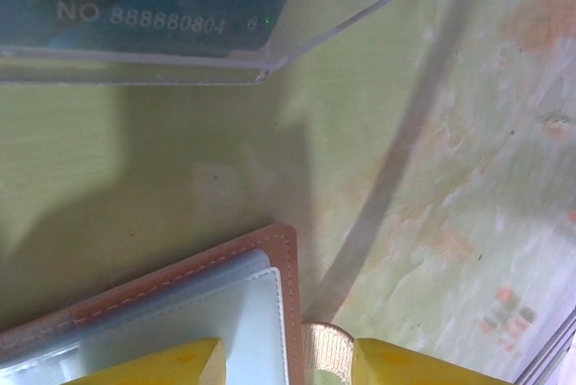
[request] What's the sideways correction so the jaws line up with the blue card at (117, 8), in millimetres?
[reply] My estimate is 26 millimetres left.
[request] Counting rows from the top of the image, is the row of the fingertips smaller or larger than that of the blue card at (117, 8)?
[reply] The row number is larger for the fingertips.
